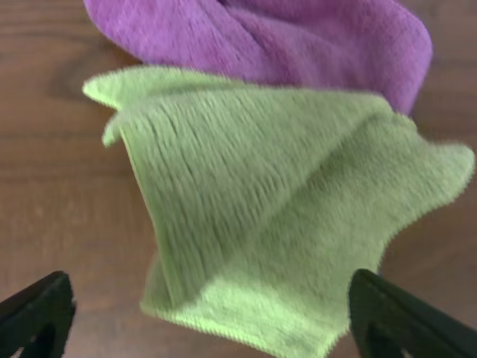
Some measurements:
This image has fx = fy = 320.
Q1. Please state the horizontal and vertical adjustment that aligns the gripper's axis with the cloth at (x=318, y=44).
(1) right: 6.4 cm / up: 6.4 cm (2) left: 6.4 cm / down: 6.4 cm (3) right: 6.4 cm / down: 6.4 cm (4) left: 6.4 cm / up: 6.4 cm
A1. (1) right: 6.4 cm / up: 6.4 cm

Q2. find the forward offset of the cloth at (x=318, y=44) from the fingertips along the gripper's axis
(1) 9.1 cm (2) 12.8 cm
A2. (2) 12.8 cm

